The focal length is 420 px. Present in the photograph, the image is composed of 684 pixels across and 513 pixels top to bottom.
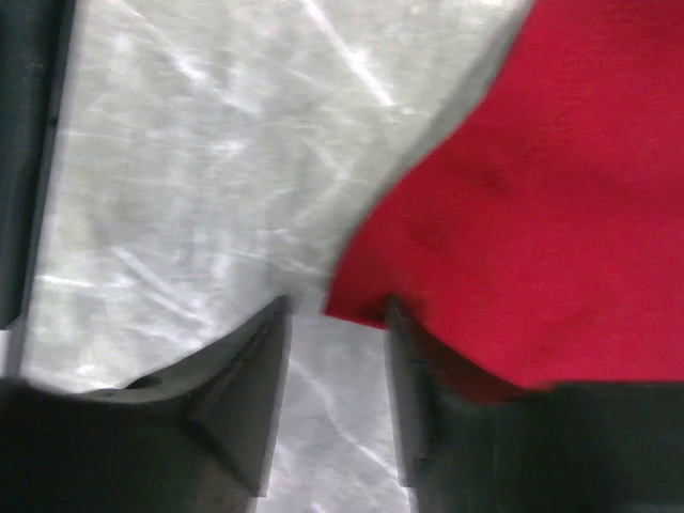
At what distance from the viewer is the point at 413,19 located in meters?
0.11

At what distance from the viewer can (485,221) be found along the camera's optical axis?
133 millimetres

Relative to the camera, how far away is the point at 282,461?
19.0 cm

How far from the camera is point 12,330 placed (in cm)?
16.0

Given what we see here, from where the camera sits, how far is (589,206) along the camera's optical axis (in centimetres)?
12.9

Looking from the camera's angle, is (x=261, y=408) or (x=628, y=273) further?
(x=628, y=273)

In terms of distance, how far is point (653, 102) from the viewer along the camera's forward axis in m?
0.12

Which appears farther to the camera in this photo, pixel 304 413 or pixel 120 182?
pixel 304 413

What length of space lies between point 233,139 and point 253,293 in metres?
0.05

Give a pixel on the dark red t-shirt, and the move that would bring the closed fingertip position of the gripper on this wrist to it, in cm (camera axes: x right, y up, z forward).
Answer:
[535,214], offset (6.3, 3.1, -1.8)

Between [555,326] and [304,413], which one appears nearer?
[555,326]

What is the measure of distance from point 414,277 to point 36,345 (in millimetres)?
149

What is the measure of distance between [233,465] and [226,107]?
9.4cm

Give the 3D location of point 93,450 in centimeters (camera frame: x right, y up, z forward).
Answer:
(-2.7, -2.0, 4.3)

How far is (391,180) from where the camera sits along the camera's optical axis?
130 mm

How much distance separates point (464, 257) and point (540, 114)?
0.158ft

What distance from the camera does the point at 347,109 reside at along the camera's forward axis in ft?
0.40

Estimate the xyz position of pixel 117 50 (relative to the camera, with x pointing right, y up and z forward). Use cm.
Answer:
(-6.5, 5.6, 11.5)
